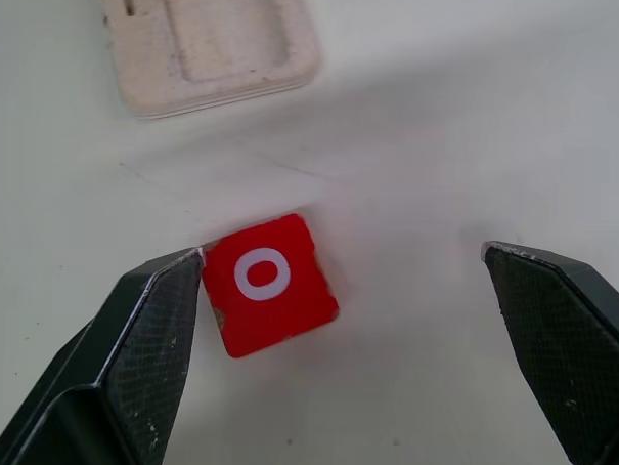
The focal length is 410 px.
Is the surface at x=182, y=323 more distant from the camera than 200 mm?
Nope
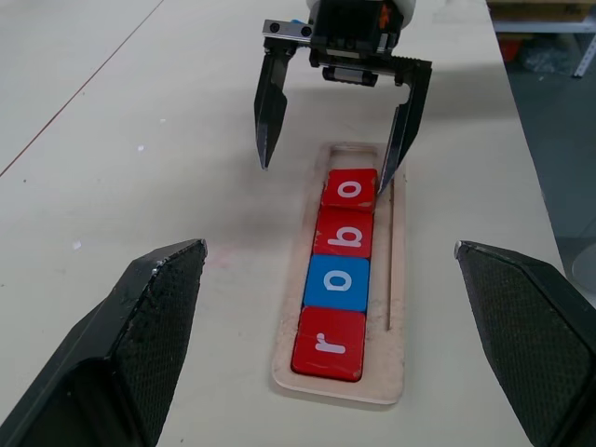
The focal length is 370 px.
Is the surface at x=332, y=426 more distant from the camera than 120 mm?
Yep
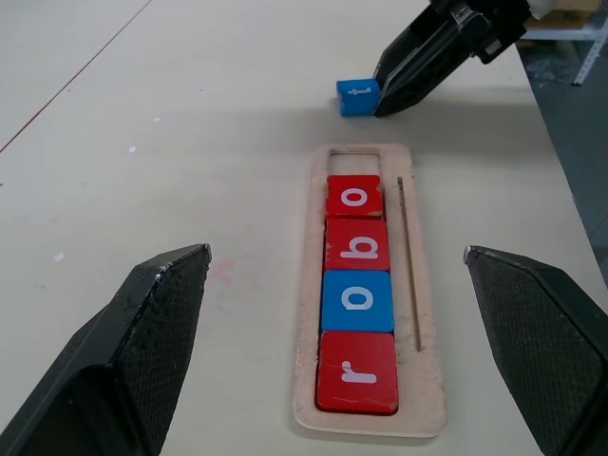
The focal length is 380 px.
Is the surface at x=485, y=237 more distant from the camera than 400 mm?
Nope
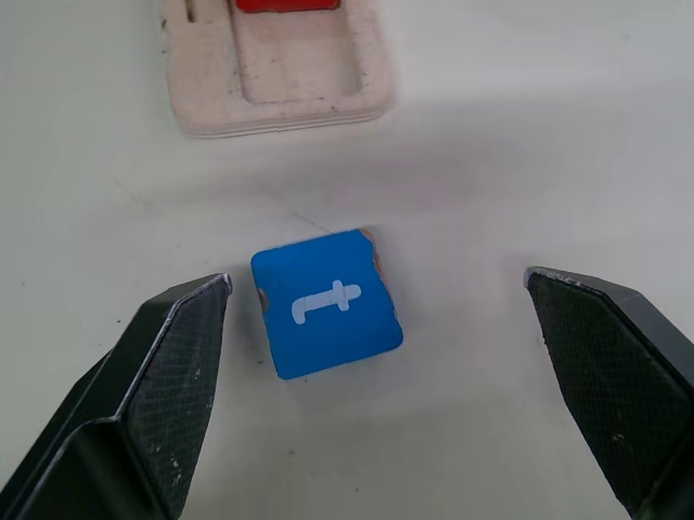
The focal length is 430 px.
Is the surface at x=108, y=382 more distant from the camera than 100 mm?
Nope
